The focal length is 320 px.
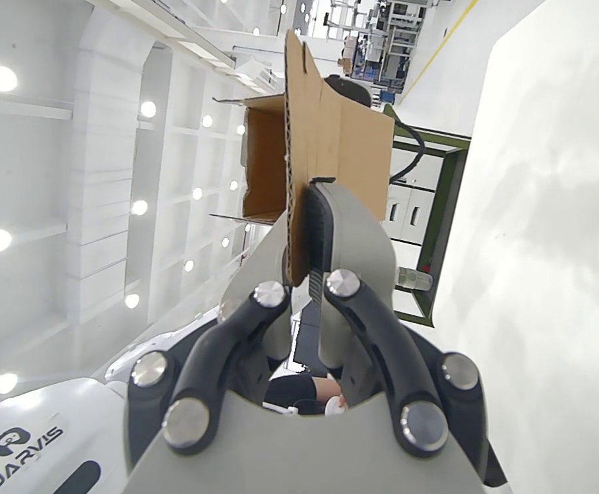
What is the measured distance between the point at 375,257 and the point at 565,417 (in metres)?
0.331

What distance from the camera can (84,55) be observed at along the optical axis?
11.604ft

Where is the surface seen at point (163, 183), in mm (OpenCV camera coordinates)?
(-2053, -984, 4781)

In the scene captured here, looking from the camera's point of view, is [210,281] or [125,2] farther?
[210,281]

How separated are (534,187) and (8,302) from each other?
4876 mm

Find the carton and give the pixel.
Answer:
[343, 148]

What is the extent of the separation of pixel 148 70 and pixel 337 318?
5473 millimetres

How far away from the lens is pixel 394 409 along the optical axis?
63 millimetres

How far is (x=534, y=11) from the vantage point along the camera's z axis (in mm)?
386

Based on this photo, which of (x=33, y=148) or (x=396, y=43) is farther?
(x=396, y=43)

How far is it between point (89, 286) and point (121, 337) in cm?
105.8

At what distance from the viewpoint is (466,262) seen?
1.848 feet

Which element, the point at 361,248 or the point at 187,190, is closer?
the point at 361,248

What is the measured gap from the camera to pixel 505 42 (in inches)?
18.77

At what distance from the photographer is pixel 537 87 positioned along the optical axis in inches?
14.81

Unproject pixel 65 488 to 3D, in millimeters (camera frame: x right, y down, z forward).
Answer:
(-224, 232, 322)

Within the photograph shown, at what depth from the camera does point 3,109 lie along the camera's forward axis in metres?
3.063

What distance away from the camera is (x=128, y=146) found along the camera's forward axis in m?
4.288
